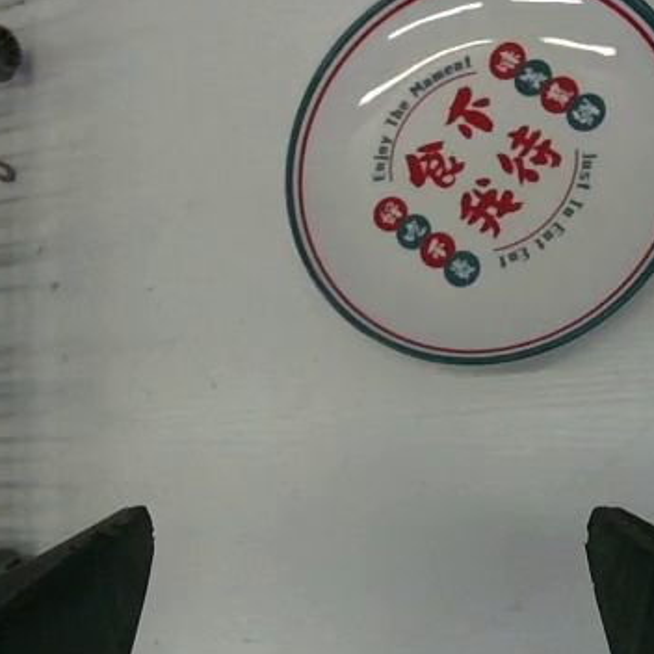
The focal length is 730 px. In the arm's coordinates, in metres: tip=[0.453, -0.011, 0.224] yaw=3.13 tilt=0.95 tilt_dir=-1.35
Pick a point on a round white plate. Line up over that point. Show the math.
Round white plate: pixel (497, 147)
Going straight down, the gripper lands at: (508, 489)
Error right in the image ~ -0.001 m
Error up in the image ~ 0.176 m
Image right, in the arm's axes = (cos(yaw), sin(yaw)) = (cos(3.13), sin(3.13)) = (-1.000, 0.012)
Image up, in the arm's axes = (-sin(yaw), cos(yaw)) = (-0.012, -1.000)
Move = error right * image right + error up * image up = -0.001 * (-1.000, 0.012) + 0.176 * (-0.012, -1.000) = (-0.001, -0.176) m
Goal = tip + move = (0.453, -0.011) + (-0.001, -0.176) = (0.452, -0.187) m
Distance to move = sqrt((-0.001)**2 + (-0.176)**2) = 0.176 m
Already lined up (within 0.02 m)? 0.176 >= 0.02, so no
